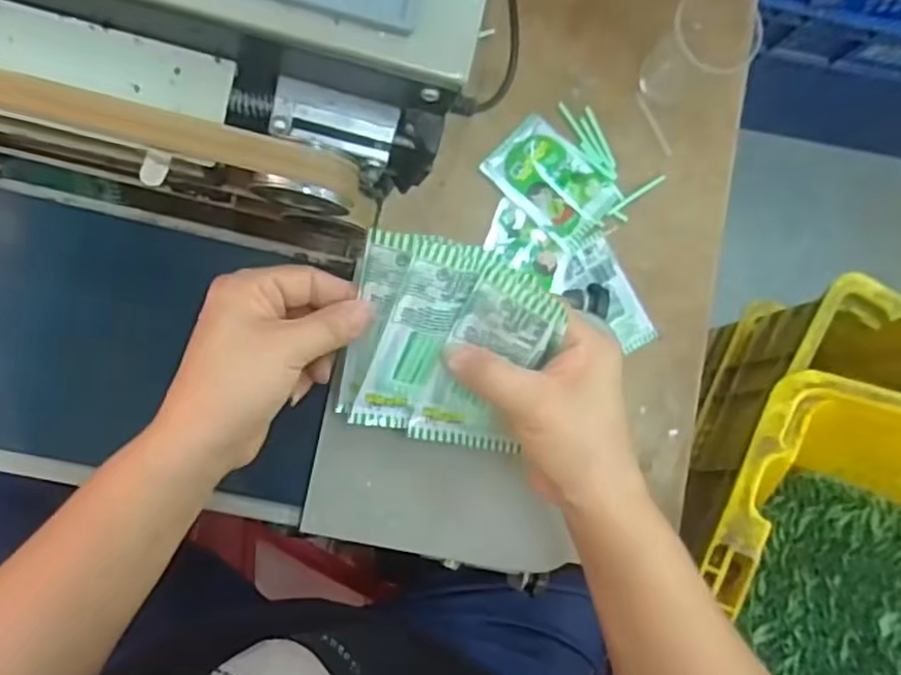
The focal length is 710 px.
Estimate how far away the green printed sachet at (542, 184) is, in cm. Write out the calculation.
Edges: (503, 139), (600, 223)
Real span ~ 10.4 cm
Apparent span = sqrt((600 - 503)**2 + (223 - 139)**2) = 128 px
Depth = focal length * real span / apparent span = 710 * 10.4 / 128 = 57.7 cm
